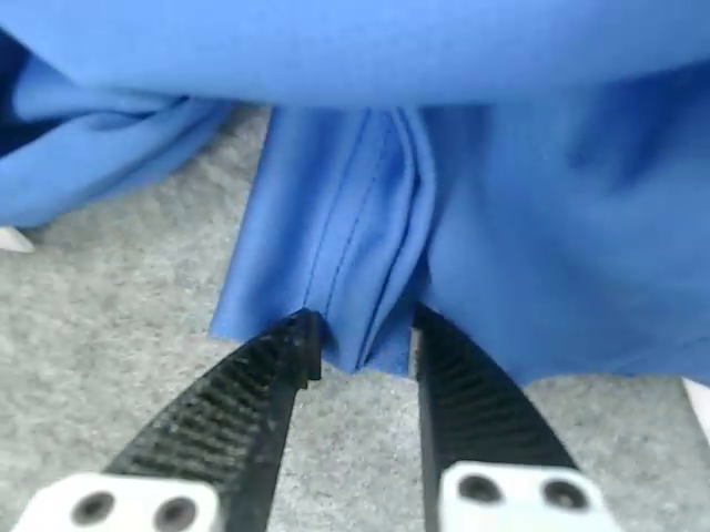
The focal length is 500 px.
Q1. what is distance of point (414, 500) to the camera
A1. 138 mm

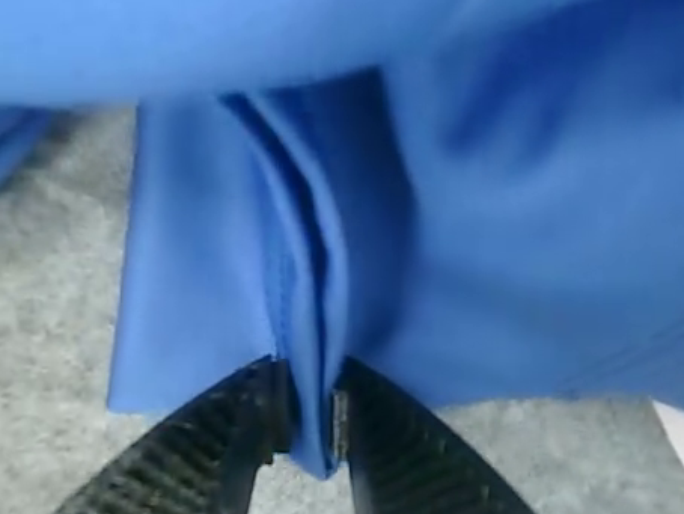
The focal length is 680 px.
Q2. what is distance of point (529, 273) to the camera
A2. 114 mm

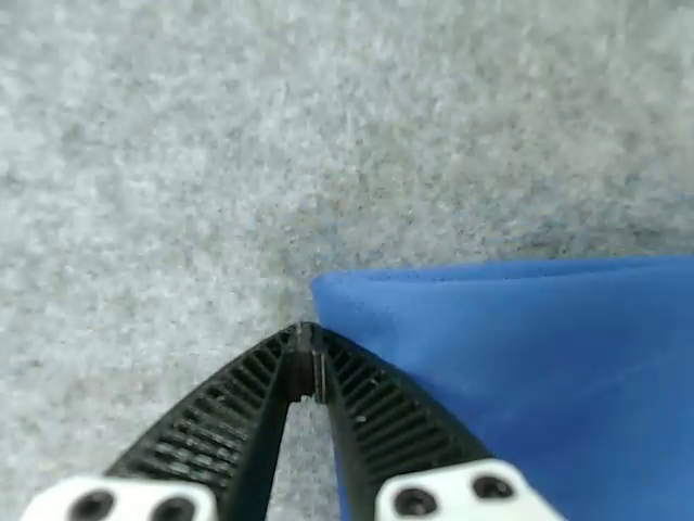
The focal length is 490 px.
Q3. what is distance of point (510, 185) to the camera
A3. 111 mm

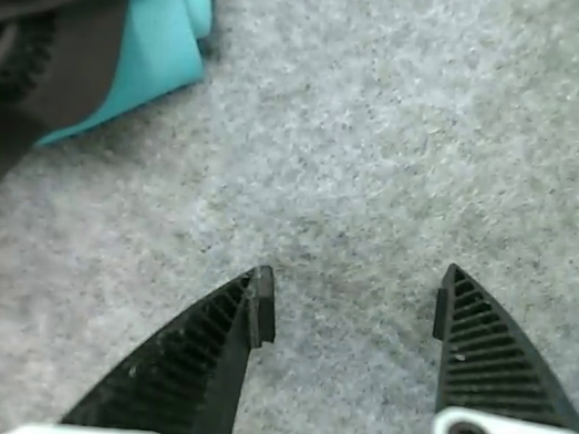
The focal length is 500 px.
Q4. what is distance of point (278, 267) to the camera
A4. 130 mm

